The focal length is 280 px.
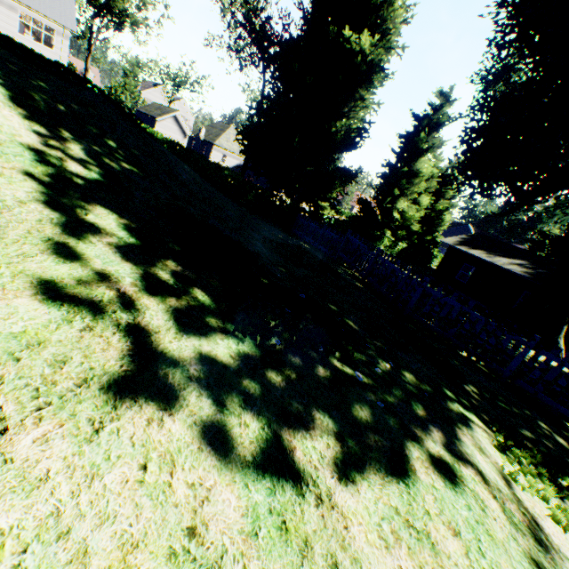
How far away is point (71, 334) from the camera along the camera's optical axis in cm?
152

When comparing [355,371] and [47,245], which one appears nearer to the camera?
[47,245]

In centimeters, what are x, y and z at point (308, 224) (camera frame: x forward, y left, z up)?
(1658, -137, 350)

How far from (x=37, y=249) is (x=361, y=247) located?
32.9 feet

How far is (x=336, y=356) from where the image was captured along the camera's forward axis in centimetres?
305

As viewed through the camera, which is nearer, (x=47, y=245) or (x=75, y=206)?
(x=47, y=245)

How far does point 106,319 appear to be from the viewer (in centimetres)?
174

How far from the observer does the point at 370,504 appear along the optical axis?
165 cm

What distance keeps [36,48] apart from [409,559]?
4607 cm

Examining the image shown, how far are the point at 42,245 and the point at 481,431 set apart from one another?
15.0ft

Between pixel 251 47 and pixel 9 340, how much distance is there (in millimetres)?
30536

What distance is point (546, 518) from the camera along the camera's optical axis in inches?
95.9

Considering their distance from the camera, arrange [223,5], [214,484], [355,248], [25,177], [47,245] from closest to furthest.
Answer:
[214,484], [47,245], [25,177], [355,248], [223,5]

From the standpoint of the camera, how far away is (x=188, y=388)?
166 cm

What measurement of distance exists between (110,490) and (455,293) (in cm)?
780

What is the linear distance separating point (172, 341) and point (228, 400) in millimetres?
544

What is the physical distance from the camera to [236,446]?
1.52 m

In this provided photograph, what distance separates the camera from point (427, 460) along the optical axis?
219 centimetres

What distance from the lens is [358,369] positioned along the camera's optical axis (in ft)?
9.96

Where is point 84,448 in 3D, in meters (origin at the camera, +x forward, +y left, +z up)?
(1.13, 0.79, -0.65)

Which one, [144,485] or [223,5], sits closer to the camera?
[144,485]

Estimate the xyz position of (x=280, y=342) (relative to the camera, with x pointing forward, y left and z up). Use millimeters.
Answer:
(2461, 35, -504)

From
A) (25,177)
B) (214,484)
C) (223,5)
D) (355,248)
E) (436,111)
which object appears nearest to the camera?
(214,484)
